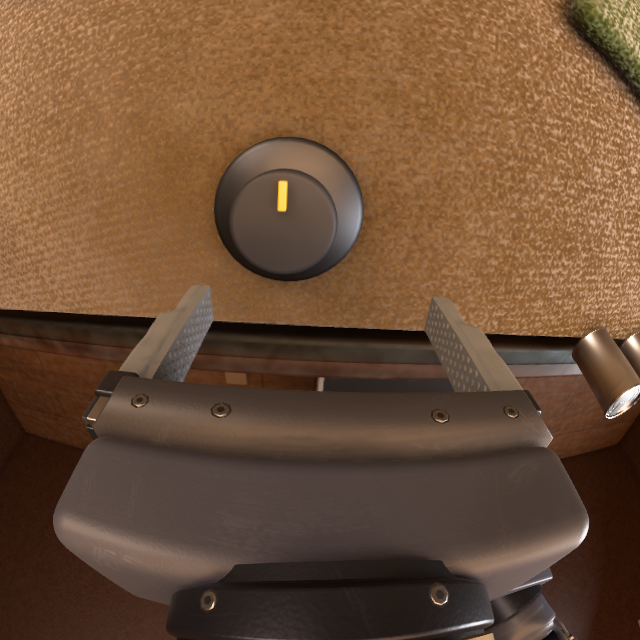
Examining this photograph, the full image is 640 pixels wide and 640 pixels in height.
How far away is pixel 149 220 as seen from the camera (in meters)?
0.233

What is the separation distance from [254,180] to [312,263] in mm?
63

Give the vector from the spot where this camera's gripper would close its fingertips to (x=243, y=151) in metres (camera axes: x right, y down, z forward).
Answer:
(-0.054, -0.110, 0.040)

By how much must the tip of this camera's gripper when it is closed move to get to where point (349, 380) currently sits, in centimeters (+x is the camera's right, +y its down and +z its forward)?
(8.7, 18.5, 79.6)

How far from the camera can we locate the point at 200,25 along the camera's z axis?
15.8 centimetres

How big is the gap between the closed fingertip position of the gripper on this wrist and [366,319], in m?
0.125

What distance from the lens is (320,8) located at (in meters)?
0.156

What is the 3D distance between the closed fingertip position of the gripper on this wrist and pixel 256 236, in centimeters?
6.9

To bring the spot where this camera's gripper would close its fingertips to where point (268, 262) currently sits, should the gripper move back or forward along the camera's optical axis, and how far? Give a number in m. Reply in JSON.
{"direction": "forward", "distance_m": 0.042}

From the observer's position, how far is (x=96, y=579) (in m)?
0.949

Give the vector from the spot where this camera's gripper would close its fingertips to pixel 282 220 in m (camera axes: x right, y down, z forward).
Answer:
(-0.023, -0.054, 0.028)

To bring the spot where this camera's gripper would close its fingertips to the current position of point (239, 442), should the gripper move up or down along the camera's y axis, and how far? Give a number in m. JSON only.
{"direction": "down", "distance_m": 0.031}

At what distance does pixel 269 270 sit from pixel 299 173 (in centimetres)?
6.5

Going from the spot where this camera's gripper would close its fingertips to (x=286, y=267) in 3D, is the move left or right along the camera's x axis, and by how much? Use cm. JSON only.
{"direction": "left", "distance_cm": 2.2}

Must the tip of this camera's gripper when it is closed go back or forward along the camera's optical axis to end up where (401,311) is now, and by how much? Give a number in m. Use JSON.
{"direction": "forward", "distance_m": 0.115}

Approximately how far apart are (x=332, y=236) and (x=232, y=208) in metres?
0.064

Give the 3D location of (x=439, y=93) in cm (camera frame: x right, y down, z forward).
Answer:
(8.6, -16.4, 18.8)

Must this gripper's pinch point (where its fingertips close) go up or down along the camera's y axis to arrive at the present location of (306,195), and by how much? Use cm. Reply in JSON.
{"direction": "up", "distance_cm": 6.7}

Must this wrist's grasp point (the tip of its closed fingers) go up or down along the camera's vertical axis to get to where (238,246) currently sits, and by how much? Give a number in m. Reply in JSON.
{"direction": "up", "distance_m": 0.040}

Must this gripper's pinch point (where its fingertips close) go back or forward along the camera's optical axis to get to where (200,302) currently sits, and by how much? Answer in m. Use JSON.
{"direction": "back", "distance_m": 0.021}
